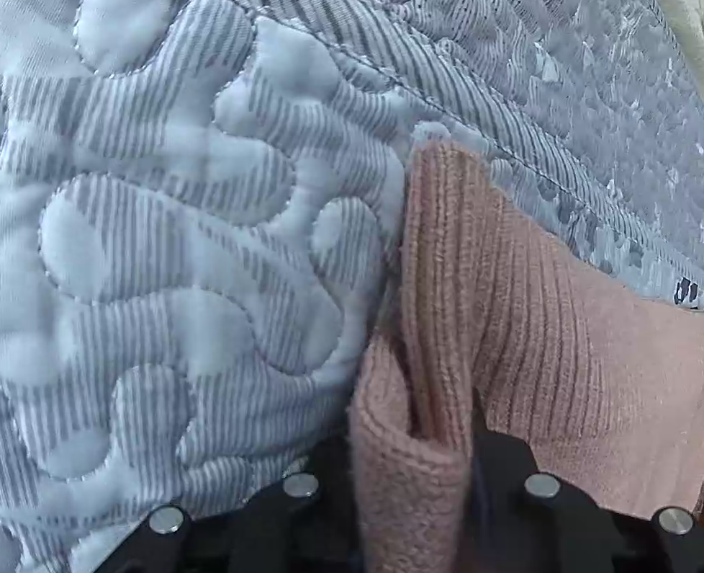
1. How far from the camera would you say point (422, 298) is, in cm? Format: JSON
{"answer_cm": 9.3}
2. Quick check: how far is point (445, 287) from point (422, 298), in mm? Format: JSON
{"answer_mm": 6}
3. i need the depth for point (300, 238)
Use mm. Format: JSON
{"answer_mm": 84}
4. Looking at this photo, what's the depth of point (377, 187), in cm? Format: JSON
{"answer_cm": 9.6}
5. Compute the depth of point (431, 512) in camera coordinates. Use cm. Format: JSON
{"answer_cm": 7.0}
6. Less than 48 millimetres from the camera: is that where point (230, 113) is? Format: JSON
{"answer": false}
